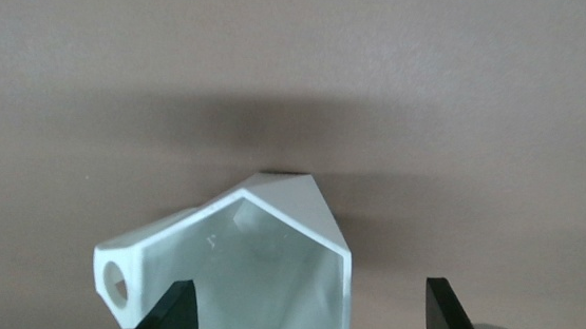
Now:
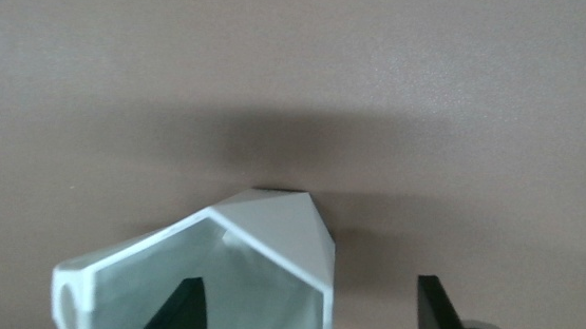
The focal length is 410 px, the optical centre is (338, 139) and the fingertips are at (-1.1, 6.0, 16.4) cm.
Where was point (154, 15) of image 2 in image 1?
[160, 12]
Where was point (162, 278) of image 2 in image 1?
[200, 253]
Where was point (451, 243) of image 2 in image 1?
[441, 215]
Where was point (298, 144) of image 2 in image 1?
[300, 131]
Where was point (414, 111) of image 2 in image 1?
[405, 97]
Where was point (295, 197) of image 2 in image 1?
[302, 179]
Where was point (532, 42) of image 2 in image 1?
[510, 33]
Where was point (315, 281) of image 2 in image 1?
[336, 247]
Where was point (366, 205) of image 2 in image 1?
[364, 184]
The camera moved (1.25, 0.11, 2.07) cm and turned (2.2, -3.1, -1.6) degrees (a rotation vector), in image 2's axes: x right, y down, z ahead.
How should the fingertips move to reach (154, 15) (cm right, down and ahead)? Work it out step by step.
Same point in image 1: (160, 12)
Lens distortion: small
Without the rotation = (160, 12) rotated by (-2.2, 3.1, 1.6) degrees = (191, 27)
Parallax in x = 191 - 154 = 37 px
Pixels from centre = 191 - 338 = -147 px
Depth = (focal length · move right - pixels from centre · move ahead) / parallax = (410 · 1.25 - (-147) · 2.07) / 37 = (512.5 - (-304.29)) / 37 = 816.79 / 37 = 22.1 cm
Right of the camera = (x - centre x) · depth / focal length = (154 - 338) · 22.1 / 410 = -9.9 cm
Down from the camera = (y - centre y) · depth / focal length = (15 - 139) · 22.1 / 410 = -6.7 cm
Offset = (right, down, depth) - fingertips = (-9.9, -6.7, 22.1) - (-1.1, 6.0, 16.4) = (-8.8, -12.7, 5.7) cm
Between the fingers? no
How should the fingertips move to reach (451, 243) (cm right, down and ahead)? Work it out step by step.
Same point in image 1: (441, 215)
Lens distortion: small
Without the rotation = (441, 215) rotated by (-2.2, 3.1, 1.6) degrees = (463, 236)
Parallax in x = 463 - 451 = 12 px
Pixels from centre = 463 - 338 = 125 px
Depth = (focal length · move right - pixels from centre · move ahead) / parallax = (410 · 1.25 - 125 · 2.07) / 12 = (512.5 - 258.75) / 12 = 253.75 / 12 = 21.1 cm
Right of the camera = (x - centre x) · depth / focal length = (451 - 338) · 21.1 / 410 = 5.8 cm
Down from the camera = (y - centre y) · depth / focal length = (243 - 139) · 21.1 / 410 = 5.4 cm
Offset = (right, down, depth) - fingertips = (5.8, 5.4, 21.1) - (-1.1, 6.0, 16.4) = (6.9, -0.6, 4.7) cm
Between the fingers? no
